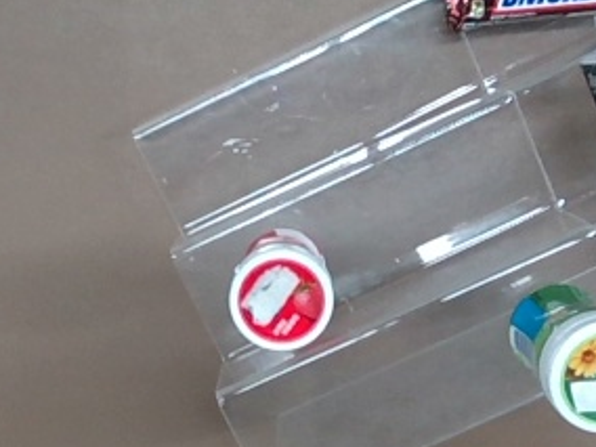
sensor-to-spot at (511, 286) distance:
56.2 centimeters.
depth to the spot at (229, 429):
59.5 centimeters.
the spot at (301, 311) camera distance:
40.7 centimeters.
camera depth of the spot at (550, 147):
56.7 centimeters.
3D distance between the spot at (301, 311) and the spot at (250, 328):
2.6 centimeters.
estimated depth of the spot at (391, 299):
57.1 centimeters.
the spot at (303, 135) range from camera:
56.3 centimeters.
